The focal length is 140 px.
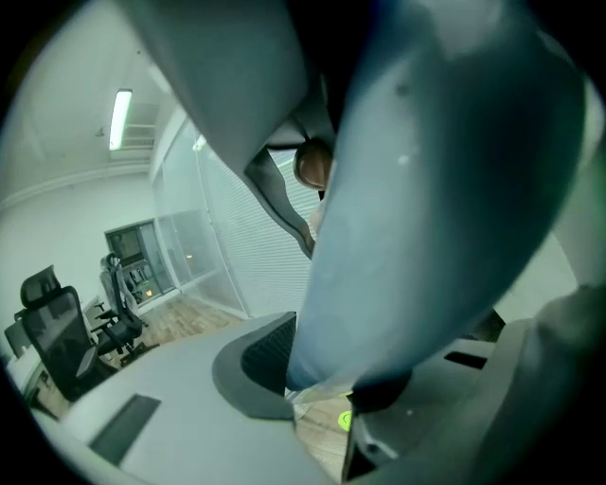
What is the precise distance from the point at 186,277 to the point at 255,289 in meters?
2.11

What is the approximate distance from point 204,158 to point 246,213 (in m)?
0.80

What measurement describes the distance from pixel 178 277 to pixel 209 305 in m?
1.48

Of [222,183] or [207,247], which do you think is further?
[207,247]

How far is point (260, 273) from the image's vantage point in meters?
1.17

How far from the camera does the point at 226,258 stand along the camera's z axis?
4.399 ft

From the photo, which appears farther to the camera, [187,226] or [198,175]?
[187,226]

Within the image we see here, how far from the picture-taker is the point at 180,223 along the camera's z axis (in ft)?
5.67

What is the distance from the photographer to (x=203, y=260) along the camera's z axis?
163.3 centimetres

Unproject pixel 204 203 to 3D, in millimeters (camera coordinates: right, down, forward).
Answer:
(-1046, -412, 1268)

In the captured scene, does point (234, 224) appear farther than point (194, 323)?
No

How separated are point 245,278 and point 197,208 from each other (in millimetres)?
978

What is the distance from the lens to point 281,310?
120.1 cm

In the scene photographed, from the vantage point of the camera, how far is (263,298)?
1.27 meters

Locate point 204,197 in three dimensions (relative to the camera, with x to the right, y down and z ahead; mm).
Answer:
(-1036, -466, 1247)

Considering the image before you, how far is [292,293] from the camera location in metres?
1.08

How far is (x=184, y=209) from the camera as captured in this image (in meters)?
1.55
